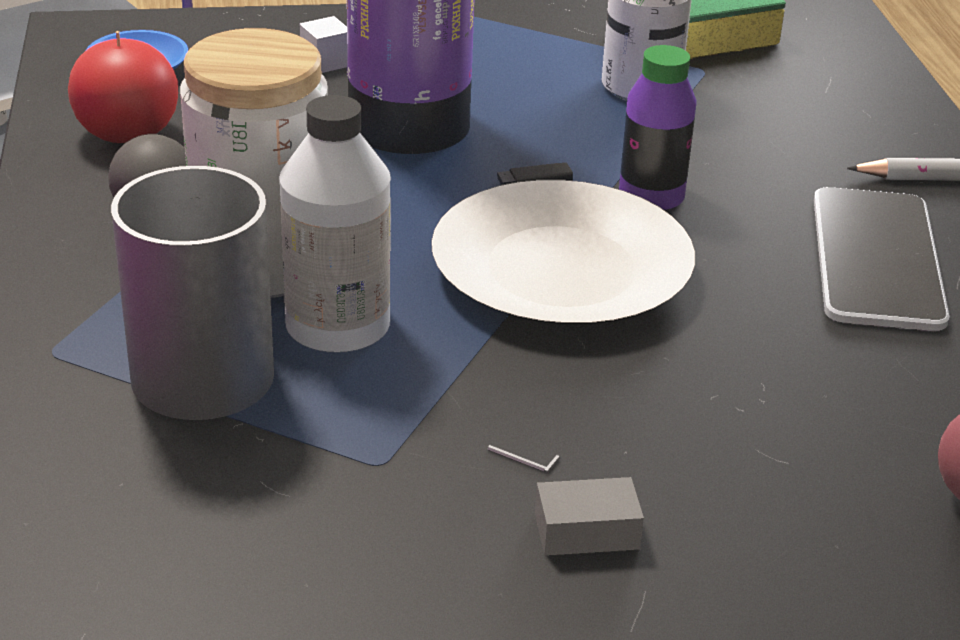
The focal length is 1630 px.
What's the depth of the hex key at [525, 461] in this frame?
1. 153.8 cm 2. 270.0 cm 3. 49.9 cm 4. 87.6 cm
4
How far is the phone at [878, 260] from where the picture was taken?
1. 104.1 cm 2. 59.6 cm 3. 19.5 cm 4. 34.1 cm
1
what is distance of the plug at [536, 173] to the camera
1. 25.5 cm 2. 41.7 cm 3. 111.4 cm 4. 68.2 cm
3
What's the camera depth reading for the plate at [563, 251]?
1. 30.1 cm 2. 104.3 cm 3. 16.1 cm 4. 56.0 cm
2
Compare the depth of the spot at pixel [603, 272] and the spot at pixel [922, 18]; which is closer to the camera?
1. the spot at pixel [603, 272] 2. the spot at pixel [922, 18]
1
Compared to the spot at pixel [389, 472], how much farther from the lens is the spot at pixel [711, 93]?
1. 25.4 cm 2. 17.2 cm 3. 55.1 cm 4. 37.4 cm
4
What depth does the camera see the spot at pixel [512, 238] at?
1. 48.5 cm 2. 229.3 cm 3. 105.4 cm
3
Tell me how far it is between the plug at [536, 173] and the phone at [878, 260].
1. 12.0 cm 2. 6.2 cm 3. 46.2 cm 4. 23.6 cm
4
